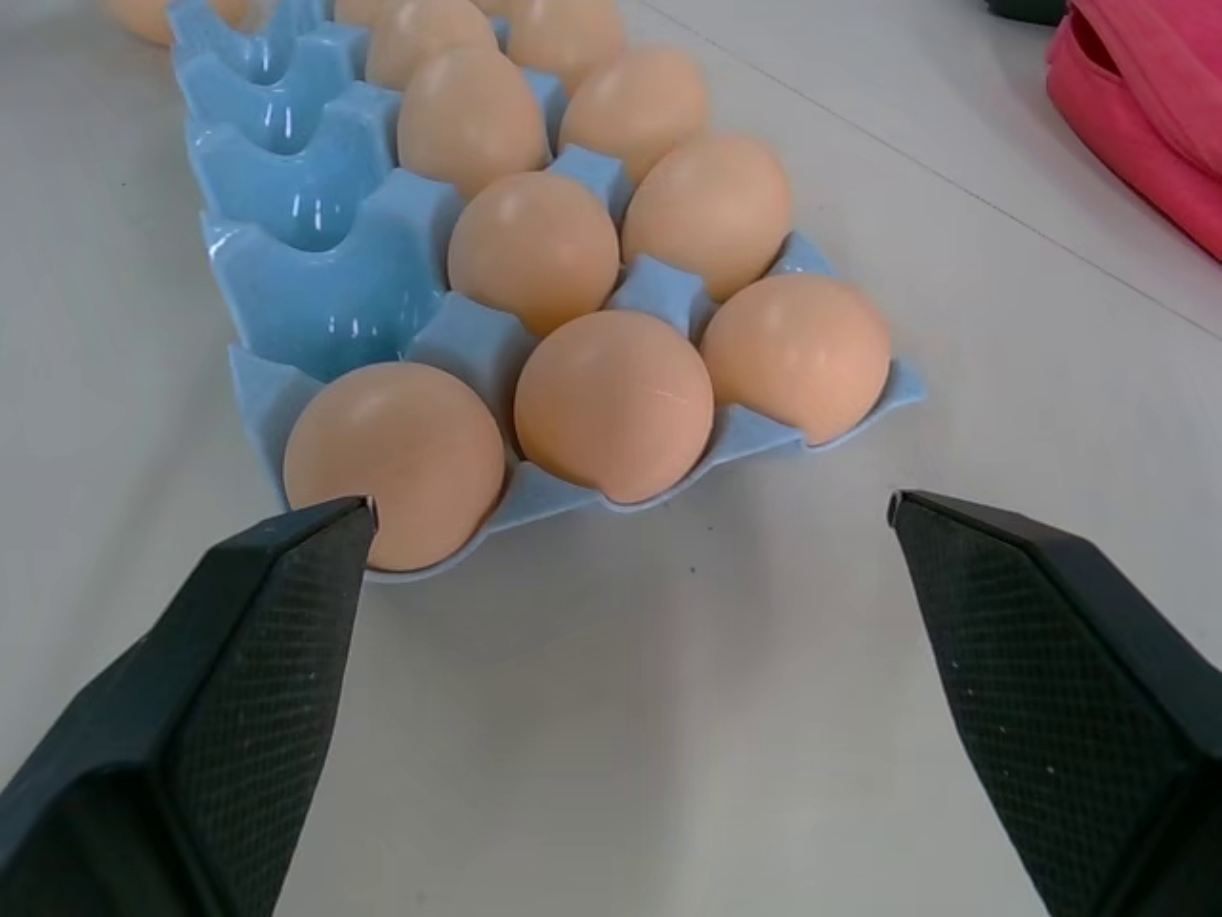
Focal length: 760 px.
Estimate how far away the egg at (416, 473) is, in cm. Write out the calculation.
True size ≈ 3.7 cm
Endpoints: (316, 397), (480, 522)
Apparent size = sqrt((480 - 316)^2 + (522 - 397)^2) = 206 px
Distance from the camera = focal length * true size / apparent size = 760 * 3.7 / 206 = 13.7 cm
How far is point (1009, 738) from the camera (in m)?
0.075
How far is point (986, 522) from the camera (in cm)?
8.1
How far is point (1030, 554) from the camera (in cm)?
7.2
